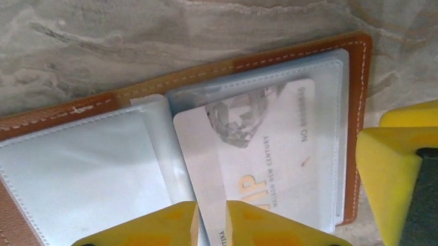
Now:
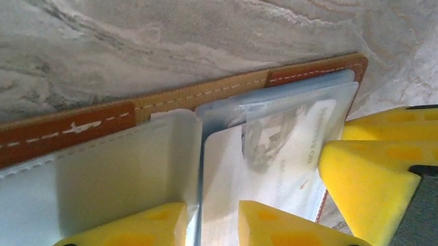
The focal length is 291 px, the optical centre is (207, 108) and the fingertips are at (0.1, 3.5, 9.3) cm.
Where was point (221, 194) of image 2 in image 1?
[203, 162]
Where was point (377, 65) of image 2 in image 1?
[394, 41]
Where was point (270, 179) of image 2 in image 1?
[254, 153]
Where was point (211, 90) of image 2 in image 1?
[178, 78]
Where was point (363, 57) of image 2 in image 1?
[362, 34]
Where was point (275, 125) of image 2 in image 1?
[242, 105]
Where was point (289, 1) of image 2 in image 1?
out of view
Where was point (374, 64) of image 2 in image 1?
[387, 41]
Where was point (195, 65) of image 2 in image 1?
[157, 58]
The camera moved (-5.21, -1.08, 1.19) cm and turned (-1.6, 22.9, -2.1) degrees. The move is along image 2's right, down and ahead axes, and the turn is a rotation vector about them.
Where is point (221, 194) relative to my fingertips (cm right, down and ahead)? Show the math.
In image 1: (203, 162)
Lens distortion: small
Corrected for the turn = (203, 162) rotated by (1.6, -22.9, 2.1) degrees = (78, 156)
Shift in x = 78 - 221 = -143 px
Pixels from centre = 78 - 207 = -129 px
Depth = (focal length · move right - pixels from centre · move ahead) / shift = (291 · (-5.21) - (-129) · 1.19) / (-143) = (-1516.11 - (-153.51)) / (-143) = -1362.6 / (-143) = 9.5 cm
Right of the camera = (x - centre x) · depth / focal length = (221 - 207) · 9.5 / 291 = 0.5 cm
Down from the camera = (y - centre y) · depth / focal length = (194 - 108) · 9.5 / 291 = 2.8 cm
From the fingertips = (right, down, depth) - fingertips = (0.5, 2.8, 9.5) - (0.1, 3.5, 9.3) = (0.4, -0.7, 0.2) cm
Is that point where the fingertips would close? maybe
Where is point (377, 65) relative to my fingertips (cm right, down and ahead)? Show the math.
In image 1: (394, 41)
Lens distortion: small
Corrected for the turn = (394, 41) rotated by (1.6, -22.9, 2.1) degrees = (260, 47)
Shift in x = 260 - 377 = -117 px
Pixels from centre = 260 - 207 = 53 px
Depth = (focal length · move right - pixels from centre · move ahead) / shift = (291 · (-5.21) - 53 · 1.19) / (-117) = (-1516.11 - 63.07) / (-117) = -1579.18 / (-117) = 13.5 cm
Right of the camera = (x - centre x) · depth / focal length = (377 - 207) · 13.5 / 291 = 7.9 cm
Down from the camera = (y - centre y) · depth / focal length = (65 - 108) · 13.5 / 291 = -2.0 cm
From the fingertips = (right, down, depth) - fingertips = (7.9, -2.0, 13.5) - (0.1, 3.5, 9.3) = (7.8, -5.5, 4.2) cm
Is that point where the fingertips would close? no
